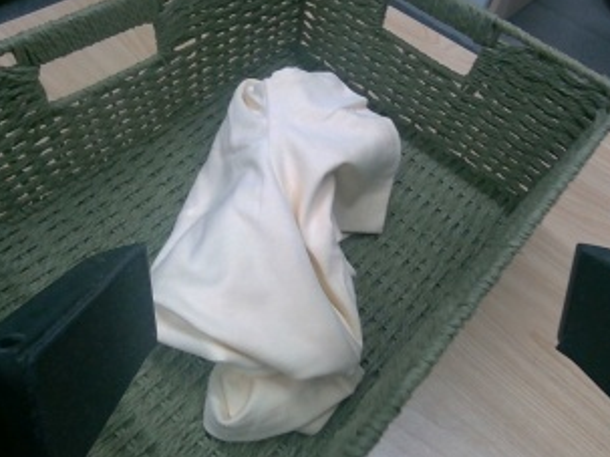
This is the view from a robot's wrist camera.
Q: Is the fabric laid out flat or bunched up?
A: It is bunched up in a loose, crumpled heap.
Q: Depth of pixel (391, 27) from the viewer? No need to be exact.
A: 0.46 m from the camera.
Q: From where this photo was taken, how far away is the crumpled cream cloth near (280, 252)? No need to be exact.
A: Depth: 0.23 m.
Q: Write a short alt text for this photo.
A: A cream cloth lies in a green woven basket, seen between two dark gripper fingers.
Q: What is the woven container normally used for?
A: Storing or carrying things
